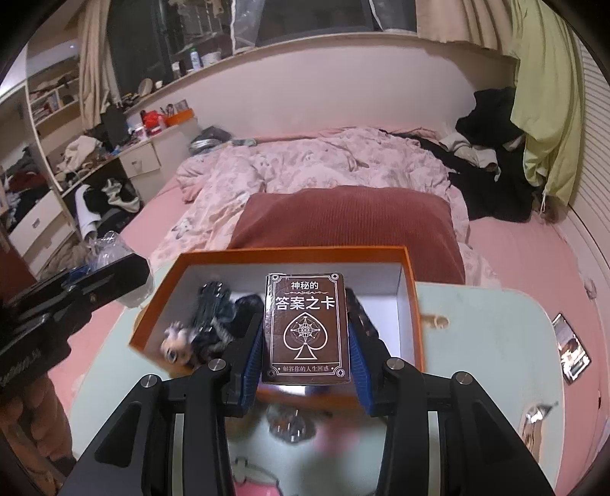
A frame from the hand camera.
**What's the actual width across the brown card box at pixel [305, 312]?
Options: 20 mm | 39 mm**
39 mm

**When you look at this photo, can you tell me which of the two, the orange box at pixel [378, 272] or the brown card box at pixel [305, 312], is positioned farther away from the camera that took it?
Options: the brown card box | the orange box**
the orange box

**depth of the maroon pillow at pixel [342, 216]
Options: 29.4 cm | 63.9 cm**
29.4 cm

